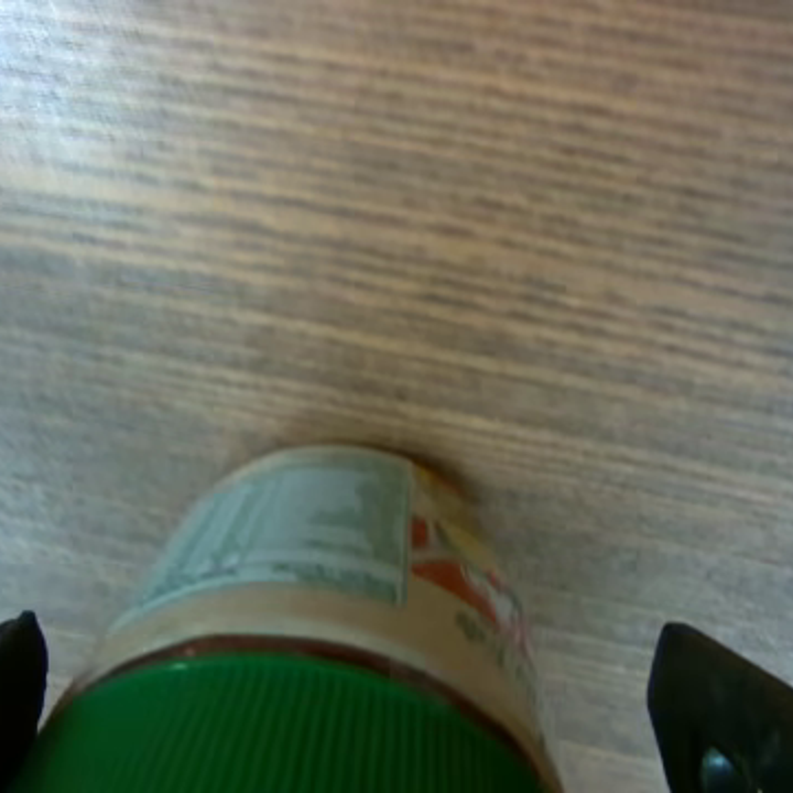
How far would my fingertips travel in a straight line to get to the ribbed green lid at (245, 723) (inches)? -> 1.3 in.
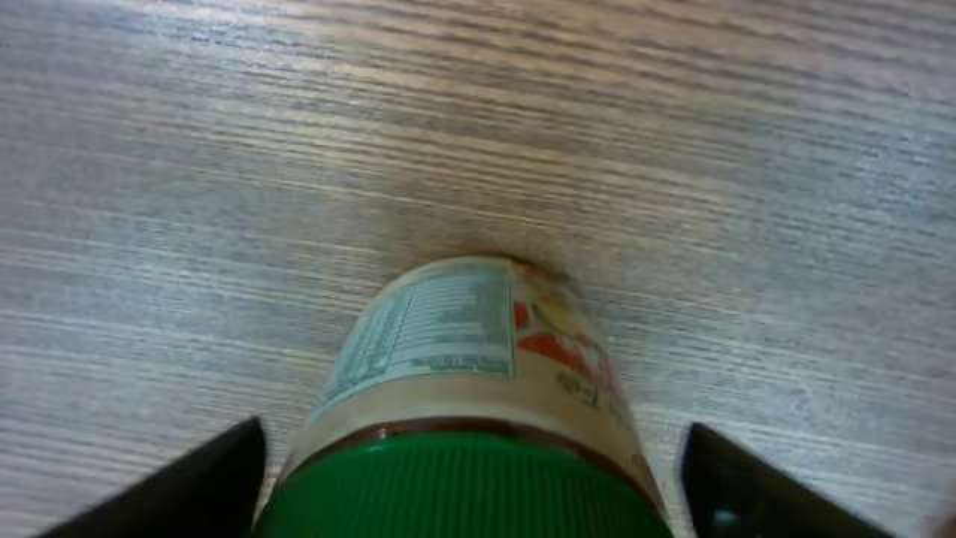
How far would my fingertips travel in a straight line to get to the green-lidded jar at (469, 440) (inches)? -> 1.4 in.
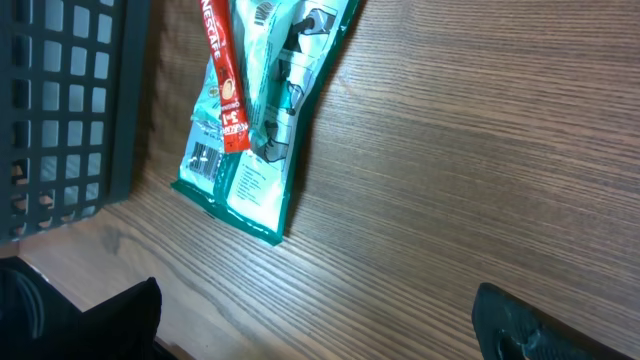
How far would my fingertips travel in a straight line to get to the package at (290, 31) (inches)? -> 8.7 in.
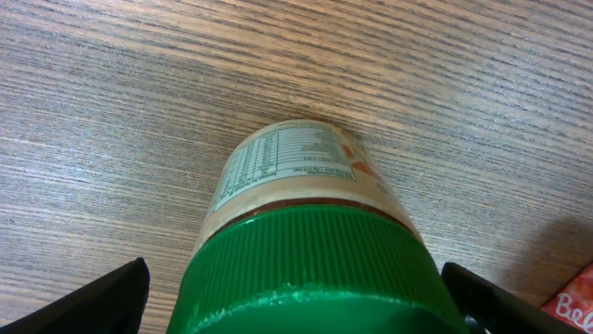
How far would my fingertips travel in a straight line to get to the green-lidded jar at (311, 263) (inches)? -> 1.8 in.
